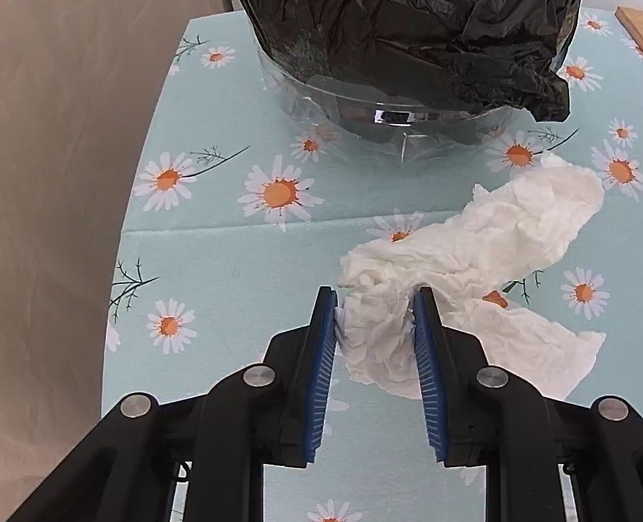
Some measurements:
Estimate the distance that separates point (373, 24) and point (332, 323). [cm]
approx. 13.8 cm
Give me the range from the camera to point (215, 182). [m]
approx. 0.328 m
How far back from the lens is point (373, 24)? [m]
approx. 0.166 m
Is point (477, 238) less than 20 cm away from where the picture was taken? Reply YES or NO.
YES
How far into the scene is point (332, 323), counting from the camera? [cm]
approx. 11.4 cm
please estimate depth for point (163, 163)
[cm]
approx. 34.2 cm
